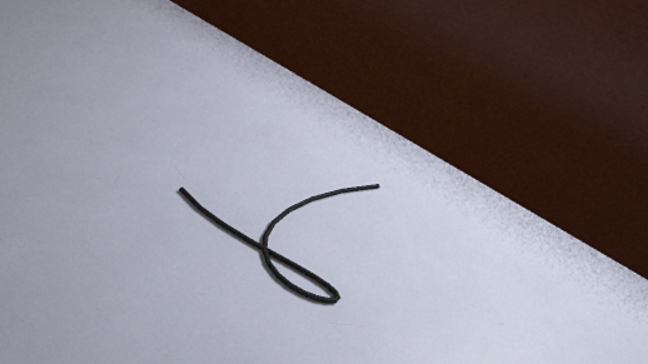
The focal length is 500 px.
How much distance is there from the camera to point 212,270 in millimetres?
389

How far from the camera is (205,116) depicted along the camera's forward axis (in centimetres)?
56.7

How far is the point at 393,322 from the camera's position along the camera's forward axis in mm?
396

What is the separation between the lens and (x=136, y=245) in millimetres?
388

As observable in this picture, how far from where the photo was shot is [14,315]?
314 millimetres

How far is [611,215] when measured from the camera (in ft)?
2.568

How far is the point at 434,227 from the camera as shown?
511 millimetres

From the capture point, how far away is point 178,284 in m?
0.369

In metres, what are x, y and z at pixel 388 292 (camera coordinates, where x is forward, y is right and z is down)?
(0.421, 0.054, 0.093)

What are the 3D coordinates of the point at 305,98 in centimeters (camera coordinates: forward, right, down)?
(66.8, -2.5, -11.2)

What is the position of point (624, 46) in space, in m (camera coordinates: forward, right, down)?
(0.699, 0.404, -0.182)

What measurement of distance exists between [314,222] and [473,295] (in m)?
0.155

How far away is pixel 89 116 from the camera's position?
20.07 inches

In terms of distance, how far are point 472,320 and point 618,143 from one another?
0.473m
